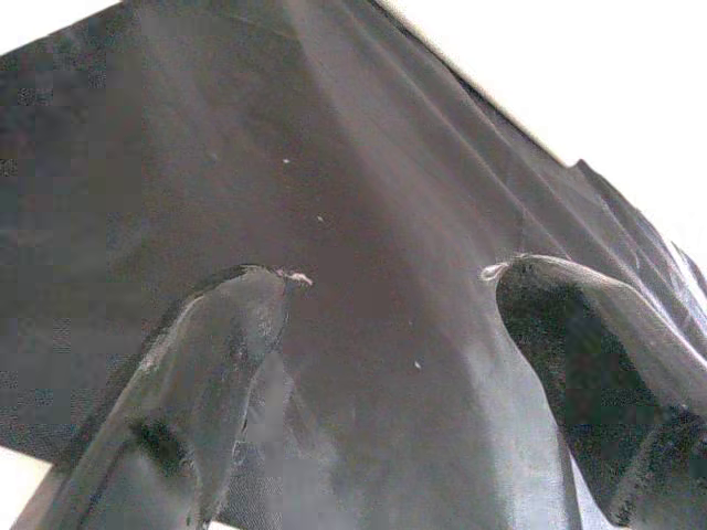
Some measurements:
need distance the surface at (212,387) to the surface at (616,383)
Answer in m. About 0.058 metres apart.
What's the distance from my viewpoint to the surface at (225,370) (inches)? About 2.7 inches from the camera.
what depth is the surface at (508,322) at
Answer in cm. 9.3 centimetres or so.
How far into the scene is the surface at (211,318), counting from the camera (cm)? That's 7.1 centimetres.
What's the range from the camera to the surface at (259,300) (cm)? It's about 8.4 centimetres away.
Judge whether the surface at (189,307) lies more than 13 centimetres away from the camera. no
